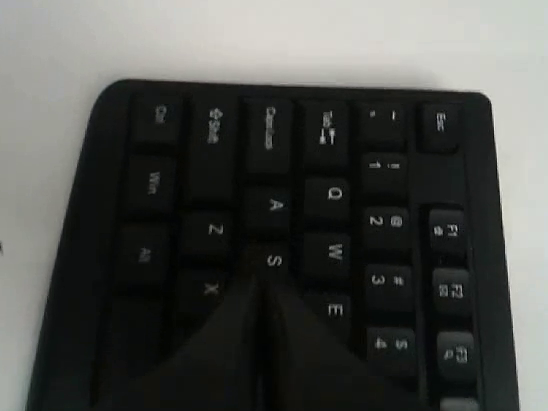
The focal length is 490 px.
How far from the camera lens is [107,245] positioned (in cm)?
15.5

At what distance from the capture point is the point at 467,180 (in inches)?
6.54

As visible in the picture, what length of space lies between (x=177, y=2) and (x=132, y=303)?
0.12 metres

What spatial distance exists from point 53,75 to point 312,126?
10.2cm

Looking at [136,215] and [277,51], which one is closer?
[136,215]

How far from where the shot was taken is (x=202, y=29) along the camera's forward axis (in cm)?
19.5

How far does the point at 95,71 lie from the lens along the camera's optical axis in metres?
0.19

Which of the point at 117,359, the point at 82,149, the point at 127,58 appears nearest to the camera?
the point at 117,359

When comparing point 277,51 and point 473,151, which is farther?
point 277,51

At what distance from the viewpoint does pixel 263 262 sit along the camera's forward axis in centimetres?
15.3

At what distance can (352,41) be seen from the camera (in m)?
0.20

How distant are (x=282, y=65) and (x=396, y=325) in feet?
0.35

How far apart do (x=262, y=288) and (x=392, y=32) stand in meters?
0.14

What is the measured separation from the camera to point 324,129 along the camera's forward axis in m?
0.17

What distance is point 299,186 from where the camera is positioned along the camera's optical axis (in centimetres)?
16.2

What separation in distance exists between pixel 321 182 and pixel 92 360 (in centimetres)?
8.9

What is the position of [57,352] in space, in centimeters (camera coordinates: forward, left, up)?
(14.8, 6.5, -4.4)

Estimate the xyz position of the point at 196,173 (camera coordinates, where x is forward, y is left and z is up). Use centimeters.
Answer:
(16.0, 2.5, 1.0)

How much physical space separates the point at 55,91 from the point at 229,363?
149 millimetres

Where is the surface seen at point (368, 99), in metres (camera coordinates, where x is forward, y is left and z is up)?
(0.171, -0.033, 0.037)

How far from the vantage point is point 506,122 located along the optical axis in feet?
0.64

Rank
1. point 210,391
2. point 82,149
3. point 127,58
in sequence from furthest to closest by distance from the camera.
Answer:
point 127,58 → point 82,149 → point 210,391

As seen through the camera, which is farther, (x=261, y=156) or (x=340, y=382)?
(x=261, y=156)
